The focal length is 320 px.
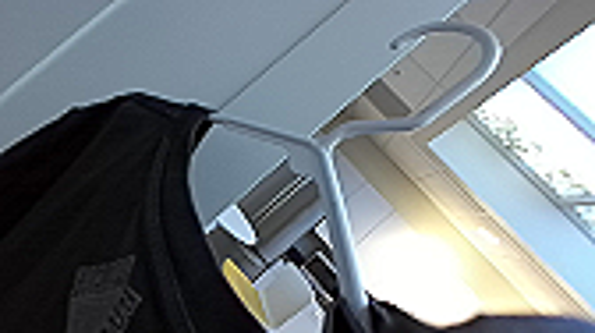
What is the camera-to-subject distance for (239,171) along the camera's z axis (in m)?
0.42

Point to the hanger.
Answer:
[331, 150]

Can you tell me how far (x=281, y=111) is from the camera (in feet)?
1.37
